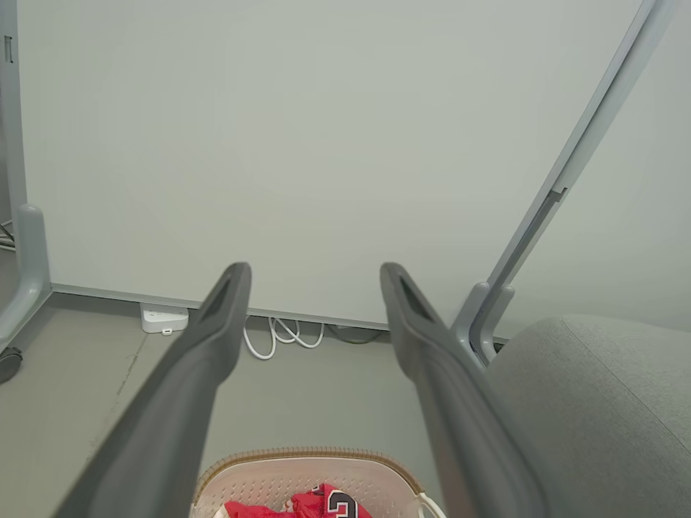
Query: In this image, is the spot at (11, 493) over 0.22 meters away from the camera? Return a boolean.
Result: true
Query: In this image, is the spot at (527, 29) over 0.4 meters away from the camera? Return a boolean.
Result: true
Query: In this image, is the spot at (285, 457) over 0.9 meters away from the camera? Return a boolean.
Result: false
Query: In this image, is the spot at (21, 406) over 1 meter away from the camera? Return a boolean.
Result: false
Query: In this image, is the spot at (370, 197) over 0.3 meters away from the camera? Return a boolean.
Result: true
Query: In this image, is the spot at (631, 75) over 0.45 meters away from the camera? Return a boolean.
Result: true
